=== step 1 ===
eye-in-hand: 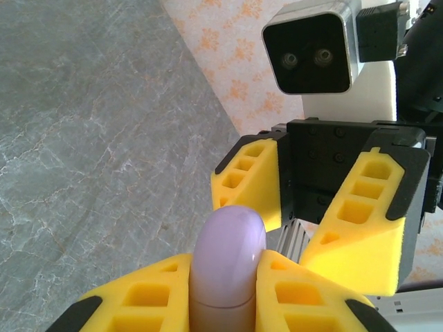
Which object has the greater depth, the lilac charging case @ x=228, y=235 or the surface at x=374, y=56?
The surface at x=374, y=56.
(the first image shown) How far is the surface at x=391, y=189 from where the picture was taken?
10.4 cm.
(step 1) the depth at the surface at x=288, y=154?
16.8 cm.
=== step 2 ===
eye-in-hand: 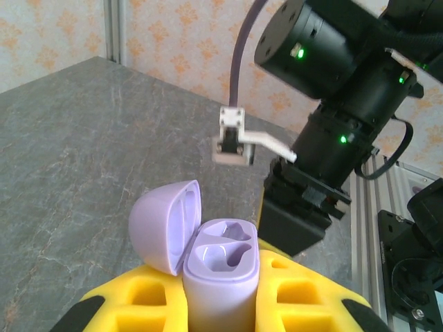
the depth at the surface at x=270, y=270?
7.5 cm.
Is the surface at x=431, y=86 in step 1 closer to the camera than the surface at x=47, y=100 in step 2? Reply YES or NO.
YES.
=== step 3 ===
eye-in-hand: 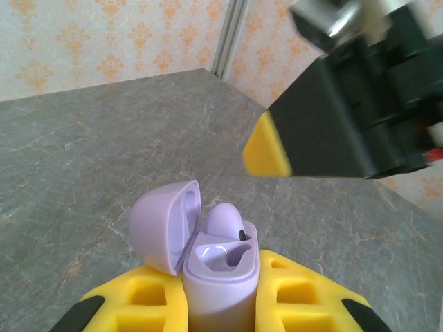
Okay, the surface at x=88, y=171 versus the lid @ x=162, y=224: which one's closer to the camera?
The lid @ x=162, y=224.
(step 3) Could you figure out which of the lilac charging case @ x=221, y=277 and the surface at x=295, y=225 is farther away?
The surface at x=295, y=225.
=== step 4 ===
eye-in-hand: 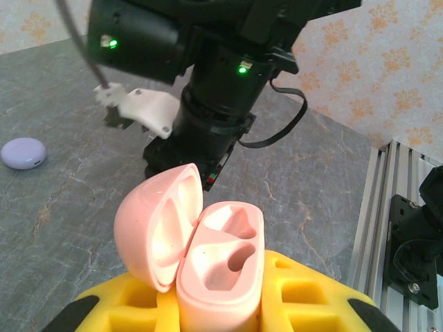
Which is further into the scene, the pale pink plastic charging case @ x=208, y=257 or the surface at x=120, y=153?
The surface at x=120, y=153.
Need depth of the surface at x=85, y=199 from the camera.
34.7 cm.
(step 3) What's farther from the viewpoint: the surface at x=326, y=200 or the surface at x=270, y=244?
The surface at x=326, y=200.
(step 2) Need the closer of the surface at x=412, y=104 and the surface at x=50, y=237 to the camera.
The surface at x=50, y=237.
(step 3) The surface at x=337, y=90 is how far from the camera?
12.4 cm.
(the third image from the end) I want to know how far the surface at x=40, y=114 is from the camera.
50.6 cm.
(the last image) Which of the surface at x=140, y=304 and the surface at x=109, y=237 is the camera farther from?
The surface at x=109, y=237.
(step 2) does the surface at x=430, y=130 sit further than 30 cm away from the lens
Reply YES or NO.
YES.
